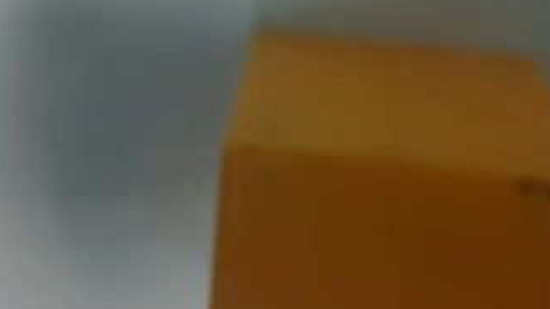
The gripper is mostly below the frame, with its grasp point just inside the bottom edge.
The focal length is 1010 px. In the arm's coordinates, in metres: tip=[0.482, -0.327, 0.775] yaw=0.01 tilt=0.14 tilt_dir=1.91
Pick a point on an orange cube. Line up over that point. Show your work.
Orange cube: pixel (412, 193)
Going straight down, the gripper lands at: (326, 301)
Error right in the image ≈ 0.009 m
Error up in the image ≈ 0.016 m
Image right, in the arm's axes = (cos(yaw), sin(yaw)) = (cos(0.01), sin(0.01)) = (1.000, 0.010)
Image up, in the arm's axes = (-sin(yaw), cos(yaw)) = (-0.010, 1.000)
Move = error right × image right + error up × image up = 0.009 × (1.000, 0.010) + 0.016 × (-0.010, 1.000) = (0.009, 0.016) m
New position = tip + move = (0.482, -0.327) + (0.009, 0.016) = (0.491, -0.311) m
Length of the move = √(0.009² + 0.016²) = 0.018 m
Already lined up (within 0.02 m)? 0.018 < 0.02, so yes
